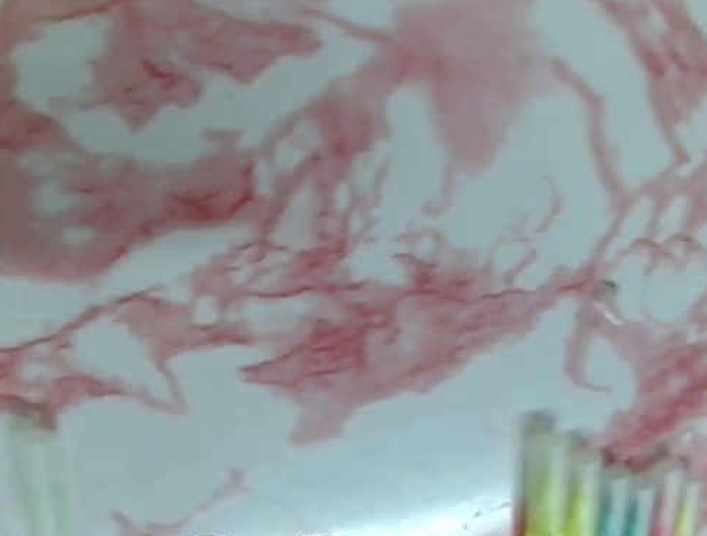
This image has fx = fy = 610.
**Question:** What distance is the point at (597, 348) from the camera at? I need it in centimeters. Roughly is fine. Leave out the unit.
**Answer:** 21

**Question:** please estimate depth for the point at (648, 140)
I need it in centimeters. Roughly is fine. Leave out the unit.
**Answer:** 21

**Question:** whats closer to the camera the point at (70, 515) or the point at (528, 59)
**Answer:** point at (70, 515)

**Question:** What's the depth to the point at (38, 96)? I need it in centimeters. Roughly is fine. Leave out the unit.
**Answer:** 15

**Question:** From where this photo was taken, how far away is the point at (153, 520)? I need it in centimeters. Roughly is fine. Leave out the unit.
**Answer:** 17

**Question:** From the camera's point of view, is the point at (586, 13) more than 29 centimetres away? Write 1 for yes and 0 for no.
**Answer:** 0

